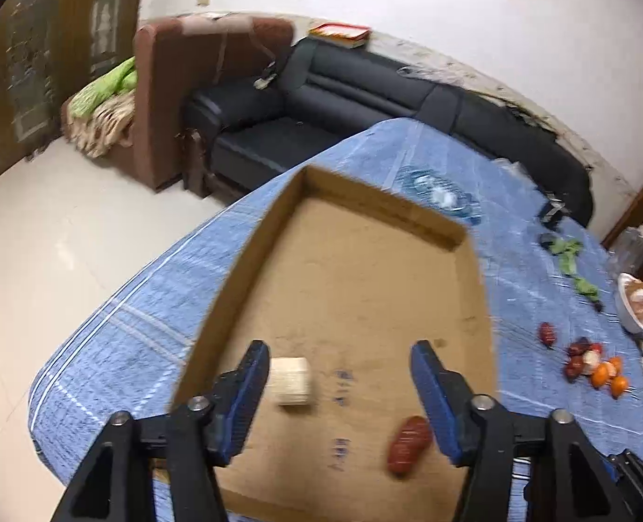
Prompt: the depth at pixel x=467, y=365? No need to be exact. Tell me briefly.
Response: Somewhere near 218 millimeters.

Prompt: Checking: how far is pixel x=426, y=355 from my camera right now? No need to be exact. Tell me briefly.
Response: Depth: 101 millimeters.

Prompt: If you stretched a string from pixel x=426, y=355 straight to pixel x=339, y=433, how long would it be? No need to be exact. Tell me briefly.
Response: They're about 105 millimeters apart.

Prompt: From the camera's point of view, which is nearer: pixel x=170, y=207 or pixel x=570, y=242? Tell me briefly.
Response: Looks like pixel x=570, y=242.

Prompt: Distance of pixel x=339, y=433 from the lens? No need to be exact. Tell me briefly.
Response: That's 165 millimeters.

